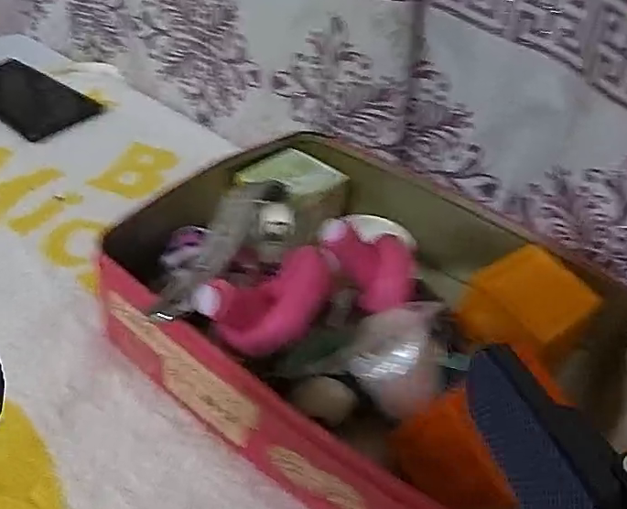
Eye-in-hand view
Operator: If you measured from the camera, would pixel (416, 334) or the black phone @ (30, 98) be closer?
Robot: pixel (416, 334)
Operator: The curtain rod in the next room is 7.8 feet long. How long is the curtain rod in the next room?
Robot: 7.8 feet
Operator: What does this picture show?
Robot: An open box full of assorted small items sits on a soft, light-coloured cloth with printed lettering, next to a patterned wall.
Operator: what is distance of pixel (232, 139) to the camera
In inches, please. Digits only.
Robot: 17.4
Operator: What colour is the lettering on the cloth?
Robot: Yellow
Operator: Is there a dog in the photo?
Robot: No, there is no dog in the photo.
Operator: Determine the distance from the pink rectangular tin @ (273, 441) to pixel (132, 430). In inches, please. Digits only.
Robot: 2.8
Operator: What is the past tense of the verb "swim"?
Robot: Swam
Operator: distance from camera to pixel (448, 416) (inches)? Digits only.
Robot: 8.0
